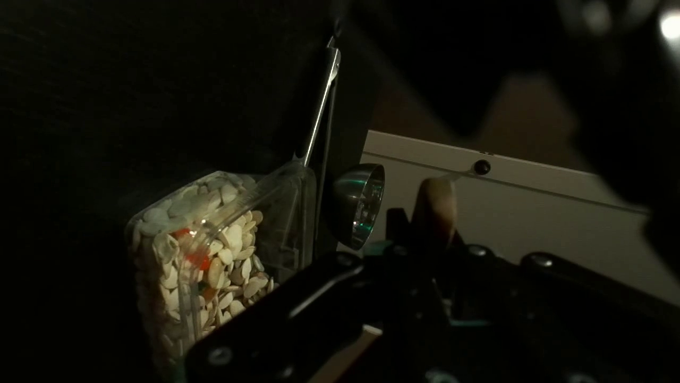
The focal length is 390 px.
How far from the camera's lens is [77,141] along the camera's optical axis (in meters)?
0.191

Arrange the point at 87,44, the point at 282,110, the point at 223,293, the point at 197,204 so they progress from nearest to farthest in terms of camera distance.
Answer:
the point at 87,44 < the point at 197,204 < the point at 223,293 < the point at 282,110

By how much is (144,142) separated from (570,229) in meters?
1.940

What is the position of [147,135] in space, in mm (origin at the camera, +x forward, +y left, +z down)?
(230, 115, -33)

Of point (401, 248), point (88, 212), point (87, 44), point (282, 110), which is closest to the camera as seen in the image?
point (401, 248)

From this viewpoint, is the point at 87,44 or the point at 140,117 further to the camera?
the point at 140,117

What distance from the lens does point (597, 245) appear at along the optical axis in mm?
1750

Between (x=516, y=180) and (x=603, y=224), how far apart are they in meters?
0.407

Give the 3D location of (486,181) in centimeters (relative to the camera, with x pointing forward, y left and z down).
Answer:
(185.7, -68.2, -5.5)

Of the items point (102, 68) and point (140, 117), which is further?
point (140, 117)

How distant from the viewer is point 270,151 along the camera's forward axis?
1.199 feet

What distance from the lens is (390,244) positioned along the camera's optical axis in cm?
13.3

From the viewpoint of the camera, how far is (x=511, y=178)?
1.821m

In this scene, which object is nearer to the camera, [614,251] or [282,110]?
[282,110]

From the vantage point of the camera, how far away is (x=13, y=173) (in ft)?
0.552

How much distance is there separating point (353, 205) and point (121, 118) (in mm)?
302

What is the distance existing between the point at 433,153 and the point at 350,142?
1.471m

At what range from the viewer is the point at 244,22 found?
286mm

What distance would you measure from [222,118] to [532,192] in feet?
5.894

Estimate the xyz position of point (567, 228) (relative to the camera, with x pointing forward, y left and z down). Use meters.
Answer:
(1.782, -1.023, 0.163)

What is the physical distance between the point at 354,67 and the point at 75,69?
369mm

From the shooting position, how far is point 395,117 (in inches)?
82.07

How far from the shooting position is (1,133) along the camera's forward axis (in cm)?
16.0
